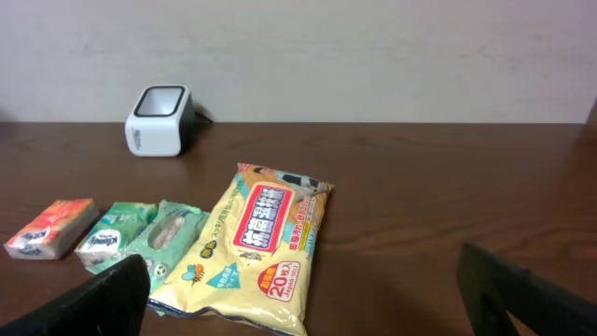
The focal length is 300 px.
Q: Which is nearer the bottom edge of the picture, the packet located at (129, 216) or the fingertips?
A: the fingertips
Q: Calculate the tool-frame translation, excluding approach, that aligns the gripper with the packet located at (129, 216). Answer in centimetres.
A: 17.9 left / 10.9 down
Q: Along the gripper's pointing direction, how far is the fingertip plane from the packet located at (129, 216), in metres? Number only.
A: 0.196
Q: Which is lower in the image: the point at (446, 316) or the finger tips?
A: the point at (446, 316)
